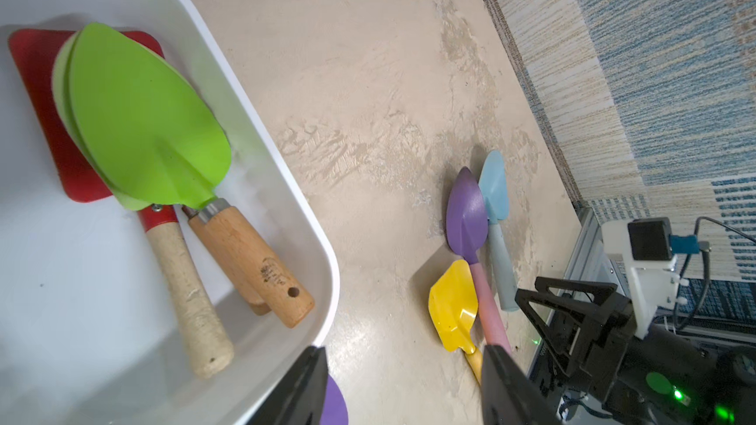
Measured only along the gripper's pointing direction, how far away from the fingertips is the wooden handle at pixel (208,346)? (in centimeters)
5

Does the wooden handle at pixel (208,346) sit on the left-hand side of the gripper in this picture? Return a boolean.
True

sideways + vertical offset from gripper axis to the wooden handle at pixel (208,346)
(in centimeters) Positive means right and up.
(-11, -6)

